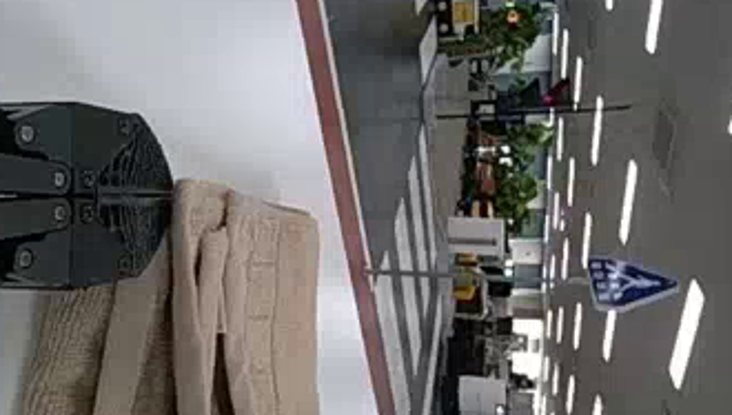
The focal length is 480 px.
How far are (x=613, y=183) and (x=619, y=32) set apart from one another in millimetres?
2177

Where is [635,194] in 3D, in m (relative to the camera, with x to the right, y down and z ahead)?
(3.422, -0.174, 6.333)

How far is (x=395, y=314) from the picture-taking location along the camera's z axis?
4725mm

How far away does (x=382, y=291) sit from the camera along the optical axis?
4239mm

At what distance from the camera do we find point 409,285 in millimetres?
5373

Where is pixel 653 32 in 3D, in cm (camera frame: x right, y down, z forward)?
(321.5, -197.3, 553.2)

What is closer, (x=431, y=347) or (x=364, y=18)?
(x=364, y=18)

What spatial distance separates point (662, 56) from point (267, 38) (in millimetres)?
6175

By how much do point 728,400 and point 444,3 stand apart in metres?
6.938

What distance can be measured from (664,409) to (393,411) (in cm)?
295.6

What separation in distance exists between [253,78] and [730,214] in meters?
4.597

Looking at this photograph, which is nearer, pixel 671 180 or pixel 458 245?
pixel 671 180

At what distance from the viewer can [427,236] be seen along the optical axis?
6.414m

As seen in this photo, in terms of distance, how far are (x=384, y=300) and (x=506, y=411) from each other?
15.977ft

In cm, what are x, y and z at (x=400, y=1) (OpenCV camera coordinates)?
(36.8, -224.4, 518.7)

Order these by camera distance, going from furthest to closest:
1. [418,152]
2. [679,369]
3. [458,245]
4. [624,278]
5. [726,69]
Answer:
[458,245], [418,152], [679,369], [726,69], [624,278]

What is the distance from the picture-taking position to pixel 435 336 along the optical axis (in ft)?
23.296

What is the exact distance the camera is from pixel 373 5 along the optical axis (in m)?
4.133

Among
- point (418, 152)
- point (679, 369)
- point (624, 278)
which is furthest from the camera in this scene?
point (418, 152)

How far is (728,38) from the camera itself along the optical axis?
12.788 feet

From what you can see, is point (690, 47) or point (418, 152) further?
point (418, 152)

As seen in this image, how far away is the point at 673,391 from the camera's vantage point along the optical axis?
5058 millimetres

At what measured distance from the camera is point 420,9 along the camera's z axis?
648.1 centimetres
